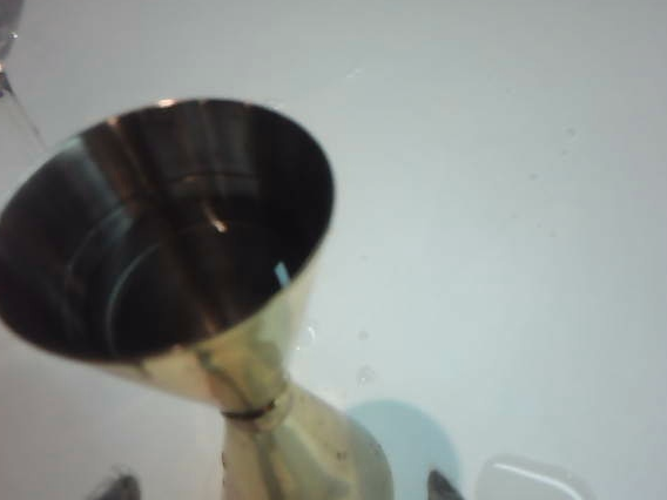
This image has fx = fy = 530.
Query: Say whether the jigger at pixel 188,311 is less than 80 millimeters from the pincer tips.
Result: Yep
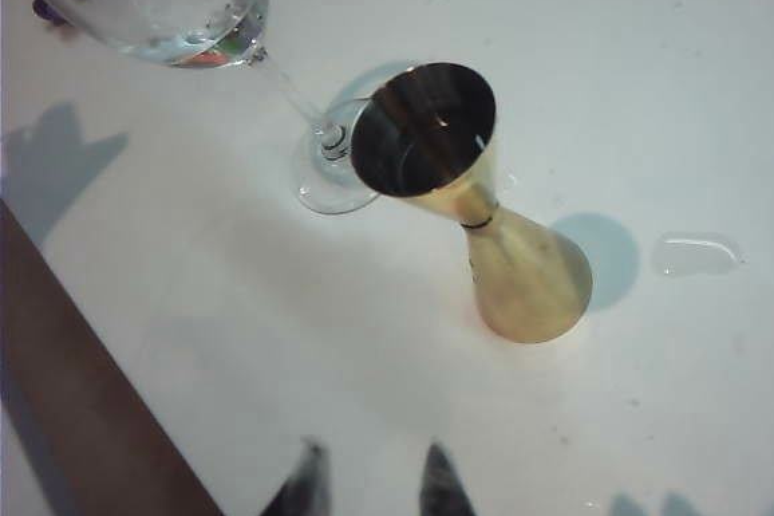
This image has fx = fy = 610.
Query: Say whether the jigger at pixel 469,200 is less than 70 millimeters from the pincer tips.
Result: Nope
